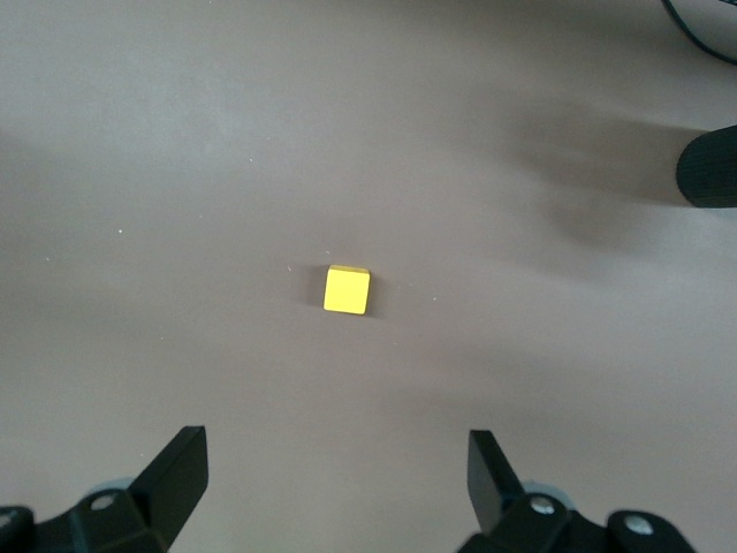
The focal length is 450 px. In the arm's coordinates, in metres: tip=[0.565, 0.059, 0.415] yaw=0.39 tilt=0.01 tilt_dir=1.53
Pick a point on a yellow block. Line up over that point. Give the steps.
Yellow block: pixel (347, 287)
Where the gripper would land: (358, 294)
Error right in the image ≈ -0.014 m
Error up in the image ≈ 0.009 m
Image right, in the arm's axes = (cos(yaw), sin(yaw)) = (cos(0.39), sin(0.39)) = (0.925, 0.380)
Image up, in the arm's axes = (-sin(yaw), cos(yaw)) = (-0.380, 0.925)
Move = error right * image right + error up * image up = -0.014 * (0.925, 0.380) + 0.009 * (-0.380, 0.925) = (-0.016, 0.003) m
Target = tip + move = (0.565, 0.059) + (-0.016, 0.003) = (0.549, 0.062) m
Length of the move = sqrt((-0.016)^2 + 0.003^2) = 0.016 m
Lined up before the move (within 0.02 m)? 0.016 < 0.02, so yes
